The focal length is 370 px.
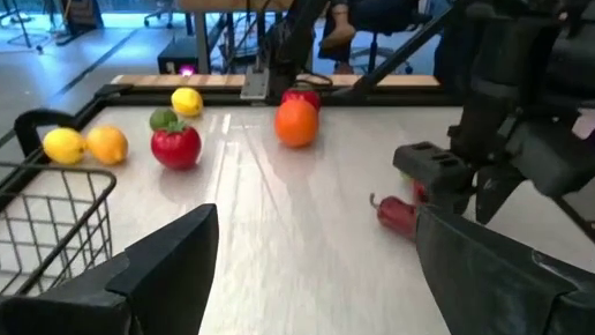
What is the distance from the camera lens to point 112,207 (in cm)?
47.4

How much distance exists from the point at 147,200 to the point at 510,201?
19.02 inches

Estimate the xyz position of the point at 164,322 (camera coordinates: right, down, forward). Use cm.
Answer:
(-2.5, 2.9, 7.0)

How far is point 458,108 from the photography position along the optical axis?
2.478 ft

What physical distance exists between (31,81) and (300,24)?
3.123 m

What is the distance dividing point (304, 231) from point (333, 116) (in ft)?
1.046

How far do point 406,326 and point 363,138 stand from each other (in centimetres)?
35.3

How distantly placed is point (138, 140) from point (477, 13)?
1.708 ft

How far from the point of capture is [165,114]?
0.617m

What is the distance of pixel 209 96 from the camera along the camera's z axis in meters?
0.751

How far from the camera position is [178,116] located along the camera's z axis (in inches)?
27.11

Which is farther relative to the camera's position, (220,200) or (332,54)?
(332,54)

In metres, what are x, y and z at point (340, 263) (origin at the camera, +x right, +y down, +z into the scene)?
(0.046, 0.104, 0.410)

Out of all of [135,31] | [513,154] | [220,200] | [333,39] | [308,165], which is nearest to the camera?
[513,154]

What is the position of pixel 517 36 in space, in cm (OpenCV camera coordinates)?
(16.9, -10.1, 29.0)

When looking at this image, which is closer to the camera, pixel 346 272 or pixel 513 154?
pixel 513 154

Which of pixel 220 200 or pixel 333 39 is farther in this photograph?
pixel 333 39

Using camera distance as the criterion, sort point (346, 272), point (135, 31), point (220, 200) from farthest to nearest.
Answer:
point (135, 31) → point (220, 200) → point (346, 272)

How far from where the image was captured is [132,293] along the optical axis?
5.8 centimetres

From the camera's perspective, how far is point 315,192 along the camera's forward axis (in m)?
0.513

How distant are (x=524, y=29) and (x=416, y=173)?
0.446 ft

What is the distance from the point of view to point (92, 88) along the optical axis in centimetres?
275.6

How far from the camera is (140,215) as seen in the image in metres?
0.463
